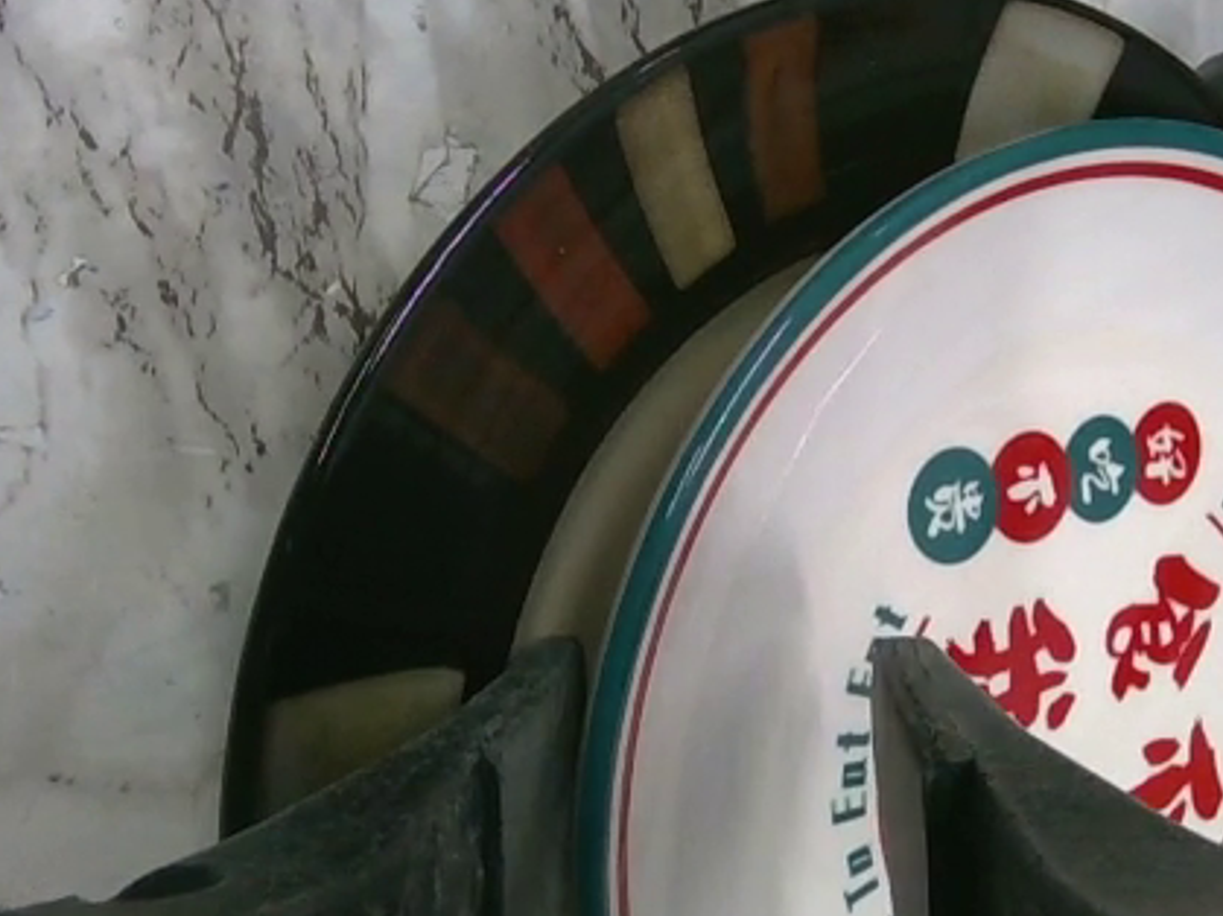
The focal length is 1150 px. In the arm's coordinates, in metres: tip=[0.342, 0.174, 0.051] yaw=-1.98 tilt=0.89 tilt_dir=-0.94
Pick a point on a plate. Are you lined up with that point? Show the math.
Plate: at (1107, 418)
Going straight down, the gripper lands at: (726, 651)
Gap right in the picture: about 0.070 m
Gap up in the picture: about 0.028 m
Picture right, in the arm's axes = (cos(yaw), sin(yaw)) = (cos(-1.98), sin(-1.98)) = (-0.398, -0.917)
Picture up, in the arm's axes = (-sin(yaw), cos(yaw)) = (0.917, -0.398)
Move = gap right * picture right + gap up * picture up = 0.070 * (-0.398, -0.917) + 0.028 * (0.917, -0.398) = (-0.002, -0.075) m
Target = tip + move = (0.342, 0.174) + (-0.002, -0.075) = (0.340, 0.099) m
Length of the move = sqrt((-0.002)^2 + (-0.075)^2) = 0.075 m
Lined up (within 0.02 m)? 0.075 >= 0.02, so no
